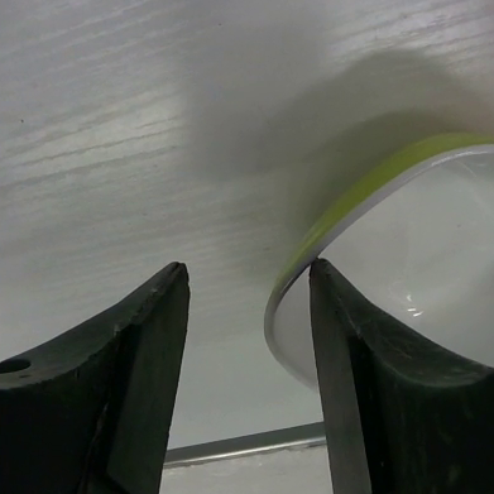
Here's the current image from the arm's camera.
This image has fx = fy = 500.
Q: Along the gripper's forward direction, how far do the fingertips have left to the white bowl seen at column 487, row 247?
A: 25 mm
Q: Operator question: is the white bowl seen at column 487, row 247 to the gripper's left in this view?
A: no
